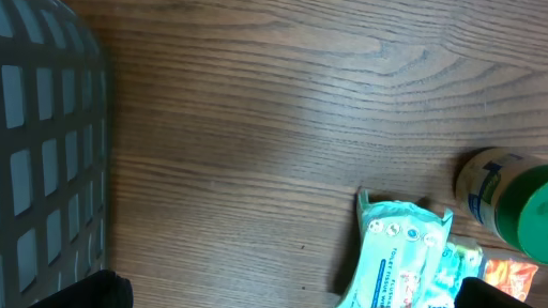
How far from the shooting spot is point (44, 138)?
16.5cm

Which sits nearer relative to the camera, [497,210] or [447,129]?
[497,210]

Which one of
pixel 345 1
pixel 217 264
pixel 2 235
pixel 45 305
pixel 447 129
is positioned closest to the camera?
pixel 45 305

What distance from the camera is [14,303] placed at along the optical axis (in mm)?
144

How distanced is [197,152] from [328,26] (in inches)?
5.69

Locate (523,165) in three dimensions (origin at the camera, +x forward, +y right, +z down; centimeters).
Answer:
(23.9, 17.8, 0.8)

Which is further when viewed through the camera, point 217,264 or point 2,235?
point 217,264

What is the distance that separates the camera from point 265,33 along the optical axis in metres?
0.271

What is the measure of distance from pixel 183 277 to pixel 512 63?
0.337 meters

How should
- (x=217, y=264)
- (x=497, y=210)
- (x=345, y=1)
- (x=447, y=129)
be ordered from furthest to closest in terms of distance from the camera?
(x=217, y=264) → (x=447, y=129) → (x=345, y=1) → (x=497, y=210)

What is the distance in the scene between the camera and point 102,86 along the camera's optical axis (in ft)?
0.826

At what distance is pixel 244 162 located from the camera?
29.3 centimetres

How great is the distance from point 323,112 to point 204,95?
9.6 cm

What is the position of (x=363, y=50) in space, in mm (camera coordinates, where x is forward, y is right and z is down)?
(274, 70, -81)

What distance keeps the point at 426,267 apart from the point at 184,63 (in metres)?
0.257

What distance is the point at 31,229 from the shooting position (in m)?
0.156

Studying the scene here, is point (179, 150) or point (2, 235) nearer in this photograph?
point (2, 235)

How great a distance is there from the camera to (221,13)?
0.268 m

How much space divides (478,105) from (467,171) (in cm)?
5.6

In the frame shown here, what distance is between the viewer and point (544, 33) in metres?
0.272

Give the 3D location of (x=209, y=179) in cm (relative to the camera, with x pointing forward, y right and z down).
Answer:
(29.7, -5.5, 2.2)

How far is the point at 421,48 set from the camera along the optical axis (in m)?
0.274

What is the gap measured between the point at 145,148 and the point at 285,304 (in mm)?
191
